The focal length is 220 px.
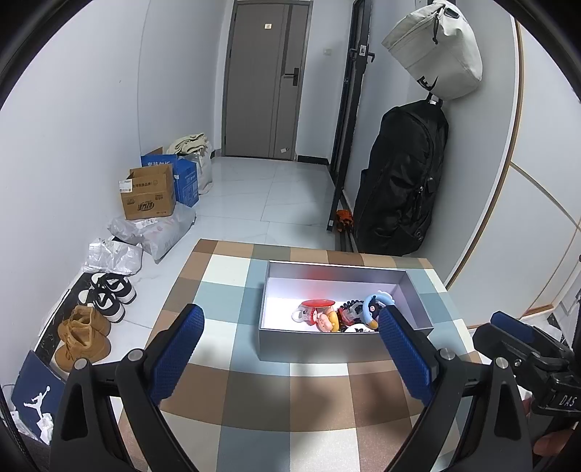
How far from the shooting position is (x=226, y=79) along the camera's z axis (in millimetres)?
1836

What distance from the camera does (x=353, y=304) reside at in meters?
0.268

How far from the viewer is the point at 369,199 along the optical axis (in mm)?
598

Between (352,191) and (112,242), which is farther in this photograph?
(352,191)

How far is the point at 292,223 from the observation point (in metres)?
1.304

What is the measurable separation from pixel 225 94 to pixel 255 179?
1163 millimetres

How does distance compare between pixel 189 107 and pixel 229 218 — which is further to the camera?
pixel 189 107

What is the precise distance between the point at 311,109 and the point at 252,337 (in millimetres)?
2435

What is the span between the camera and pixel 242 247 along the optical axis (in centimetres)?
37.8

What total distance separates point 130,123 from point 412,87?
1.328m

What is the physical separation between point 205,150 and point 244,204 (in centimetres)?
48.6

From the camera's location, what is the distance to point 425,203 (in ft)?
1.564

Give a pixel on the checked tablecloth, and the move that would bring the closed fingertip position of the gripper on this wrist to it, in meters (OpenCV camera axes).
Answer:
[254, 392], offset (-0.035, 0.109, 0.056)

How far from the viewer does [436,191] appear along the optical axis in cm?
45.8

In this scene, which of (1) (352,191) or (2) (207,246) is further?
(1) (352,191)

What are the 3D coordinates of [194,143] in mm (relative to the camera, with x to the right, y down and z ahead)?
(-603, -657, 1208)

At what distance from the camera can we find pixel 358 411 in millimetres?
174

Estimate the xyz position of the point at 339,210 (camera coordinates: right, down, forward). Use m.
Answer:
(0.295, -0.225, 1.308)
